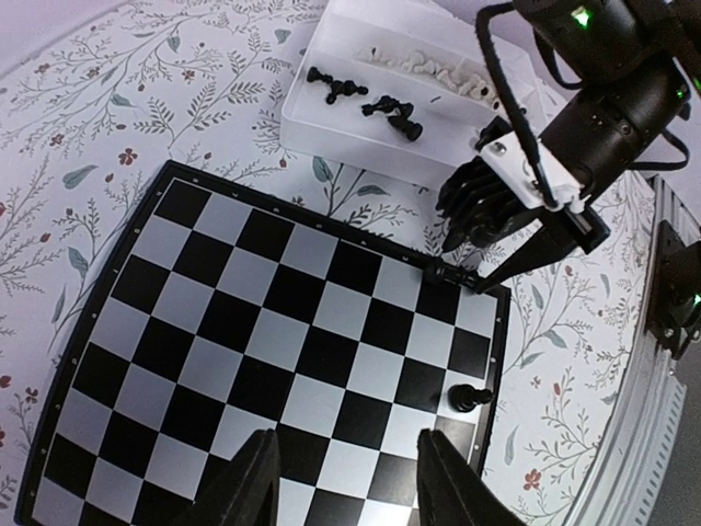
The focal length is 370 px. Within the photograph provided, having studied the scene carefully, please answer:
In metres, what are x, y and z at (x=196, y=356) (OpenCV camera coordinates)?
(-0.089, 0.058, 0.203)

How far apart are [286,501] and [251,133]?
0.893ft

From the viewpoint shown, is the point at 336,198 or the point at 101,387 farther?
the point at 336,198

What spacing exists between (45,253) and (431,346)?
286mm

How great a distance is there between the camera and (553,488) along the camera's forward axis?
0.233 metres

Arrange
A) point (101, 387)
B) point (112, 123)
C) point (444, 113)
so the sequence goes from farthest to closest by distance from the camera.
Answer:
point (444, 113) > point (112, 123) > point (101, 387)

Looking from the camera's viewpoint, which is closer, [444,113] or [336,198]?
[336,198]

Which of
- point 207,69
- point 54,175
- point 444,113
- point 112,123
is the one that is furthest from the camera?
point 444,113

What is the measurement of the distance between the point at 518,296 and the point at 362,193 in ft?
0.518

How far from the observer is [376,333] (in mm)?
235

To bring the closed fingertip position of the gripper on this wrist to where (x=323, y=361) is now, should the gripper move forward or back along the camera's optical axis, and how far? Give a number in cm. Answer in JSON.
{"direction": "forward", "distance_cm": 12.7}

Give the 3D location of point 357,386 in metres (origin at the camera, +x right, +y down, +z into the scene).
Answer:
(0.006, 0.078, 0.219)

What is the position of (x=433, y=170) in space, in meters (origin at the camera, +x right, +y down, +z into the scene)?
(0.069, -0.070, 0.290)

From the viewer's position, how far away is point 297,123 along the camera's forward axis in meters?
0.265

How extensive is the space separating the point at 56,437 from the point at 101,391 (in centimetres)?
4.6

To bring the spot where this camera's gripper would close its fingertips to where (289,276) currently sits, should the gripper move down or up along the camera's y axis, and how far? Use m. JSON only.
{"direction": "up", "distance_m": 0.040}

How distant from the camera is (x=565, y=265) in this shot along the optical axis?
322 millimetres

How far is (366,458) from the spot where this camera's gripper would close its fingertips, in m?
0.129

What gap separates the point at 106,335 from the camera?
0.631ft

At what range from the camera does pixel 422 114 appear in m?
0.349

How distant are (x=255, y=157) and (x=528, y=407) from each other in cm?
29.5

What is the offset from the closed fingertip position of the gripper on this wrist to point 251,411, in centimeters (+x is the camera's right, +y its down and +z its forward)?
(-5.6, 3.7, 10.5)

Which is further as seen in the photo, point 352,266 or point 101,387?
point 352,266

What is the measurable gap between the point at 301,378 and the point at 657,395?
38.5 centimetres

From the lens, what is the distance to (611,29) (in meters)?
0.129

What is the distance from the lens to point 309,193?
0.284 m

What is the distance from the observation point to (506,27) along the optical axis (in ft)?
1.512
